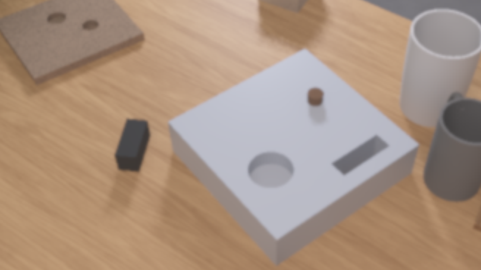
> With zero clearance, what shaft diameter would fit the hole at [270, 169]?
~48 mm
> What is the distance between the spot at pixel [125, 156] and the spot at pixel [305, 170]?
~202 mm
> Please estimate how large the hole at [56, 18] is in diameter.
~26 mm
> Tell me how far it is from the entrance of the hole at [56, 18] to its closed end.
~9 mm
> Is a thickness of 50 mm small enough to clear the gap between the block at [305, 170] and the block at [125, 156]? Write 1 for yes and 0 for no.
0
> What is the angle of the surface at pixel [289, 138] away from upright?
~90°
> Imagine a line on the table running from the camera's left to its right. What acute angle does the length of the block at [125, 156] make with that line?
~82°
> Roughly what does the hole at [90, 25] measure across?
~22 mm
